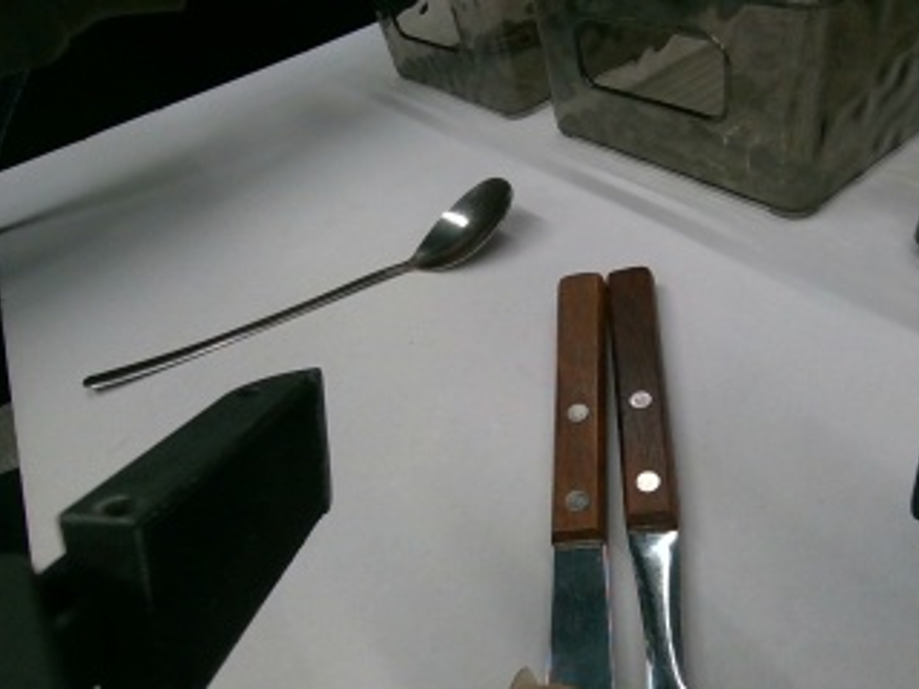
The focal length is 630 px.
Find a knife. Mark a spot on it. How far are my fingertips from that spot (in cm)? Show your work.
Where the fingertips would meet: at (606, 381), depth ≈ 11.2 cm
Knife: at (581, 633), depth ≈ 13.6 cm
Ahead = object depth - fingertip depth = 13.6 - 11.2 = 2.4 cm
Right of the fingertips ≈ -0.3 cm
Down from the fingertips ≈ 5.6 cm
Straight-line distance = √(ahead² + right² + down²) = √(2.4² + (-0.3)² + 5.6²) = 6.1 cm
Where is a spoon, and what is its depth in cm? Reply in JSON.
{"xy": [460, 231], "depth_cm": 24.8}
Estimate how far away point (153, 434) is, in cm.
21.8
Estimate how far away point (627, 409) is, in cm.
17.2
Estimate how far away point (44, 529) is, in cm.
19.6
